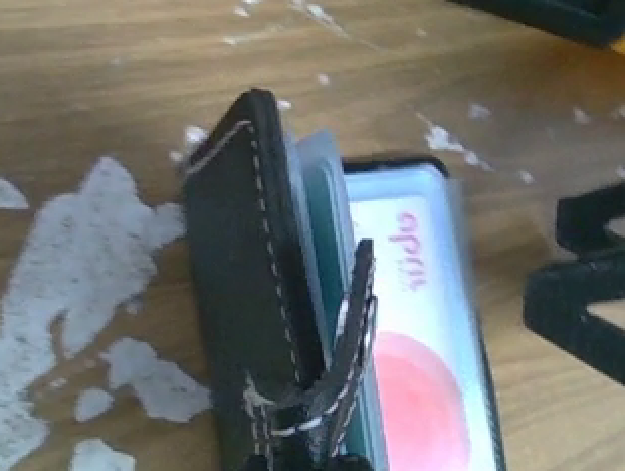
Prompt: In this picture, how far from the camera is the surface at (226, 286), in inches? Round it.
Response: 6 in

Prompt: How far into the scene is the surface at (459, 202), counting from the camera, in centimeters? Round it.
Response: 23 cm

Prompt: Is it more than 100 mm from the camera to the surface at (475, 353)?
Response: Yep

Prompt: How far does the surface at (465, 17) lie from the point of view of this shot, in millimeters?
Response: 245 mm

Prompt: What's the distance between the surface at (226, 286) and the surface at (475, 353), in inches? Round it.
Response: 3 in

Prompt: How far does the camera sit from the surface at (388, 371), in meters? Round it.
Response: 0.19 m

